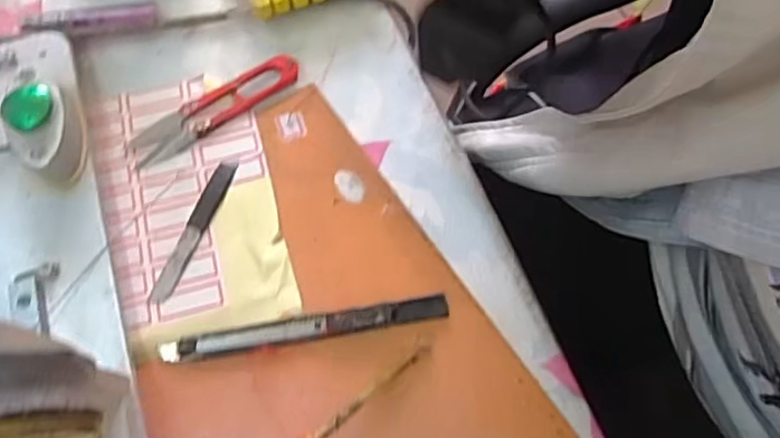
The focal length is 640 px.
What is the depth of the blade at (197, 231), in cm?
32.4
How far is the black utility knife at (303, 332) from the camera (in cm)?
30.2
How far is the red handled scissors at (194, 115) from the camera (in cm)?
35.2
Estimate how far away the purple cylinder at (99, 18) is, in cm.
37.0
